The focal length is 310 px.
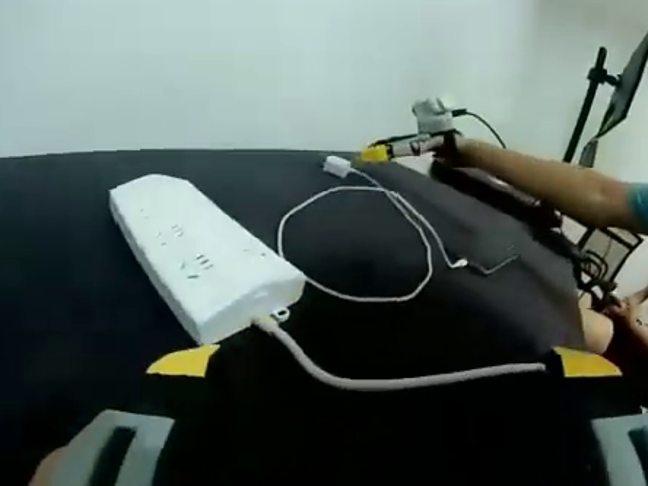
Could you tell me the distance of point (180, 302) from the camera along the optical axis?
0.591 ft

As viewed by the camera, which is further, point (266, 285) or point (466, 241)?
point (466, 241)

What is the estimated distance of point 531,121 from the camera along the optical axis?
6.033 ft

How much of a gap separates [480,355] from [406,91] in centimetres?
92.0

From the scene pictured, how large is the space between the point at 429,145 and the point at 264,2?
0.42m

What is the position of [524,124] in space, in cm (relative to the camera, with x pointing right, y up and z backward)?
(153.2, 90.9, -188.8)

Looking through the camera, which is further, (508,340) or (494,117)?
(494,117)

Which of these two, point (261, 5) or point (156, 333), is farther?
point (261, 5)

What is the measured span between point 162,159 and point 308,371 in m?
0.42

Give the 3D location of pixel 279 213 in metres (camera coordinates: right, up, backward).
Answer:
(-0.058, 0.037, -0.393)

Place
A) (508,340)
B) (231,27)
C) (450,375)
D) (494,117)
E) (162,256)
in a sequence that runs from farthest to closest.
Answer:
1. (494,117)
2. (231,27)
3. (508,340)
4. (162,256)
5. (450,375)

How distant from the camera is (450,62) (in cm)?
98.3

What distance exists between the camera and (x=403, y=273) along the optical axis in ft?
1.11

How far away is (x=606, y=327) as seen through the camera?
26.23 inches

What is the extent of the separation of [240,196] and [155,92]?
10.01 inches

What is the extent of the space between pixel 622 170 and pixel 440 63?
1825mm

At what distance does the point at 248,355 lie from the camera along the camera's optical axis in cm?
19.0

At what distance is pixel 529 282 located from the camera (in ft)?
1.29

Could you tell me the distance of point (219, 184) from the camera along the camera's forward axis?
424 millimetres

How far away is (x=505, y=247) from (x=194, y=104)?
2.096ft

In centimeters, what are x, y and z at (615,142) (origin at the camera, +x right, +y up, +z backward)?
(210.7, 70.8, -140.6)

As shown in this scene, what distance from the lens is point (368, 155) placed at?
0.54m

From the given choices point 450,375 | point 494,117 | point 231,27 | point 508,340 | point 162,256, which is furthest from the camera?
point 494,117
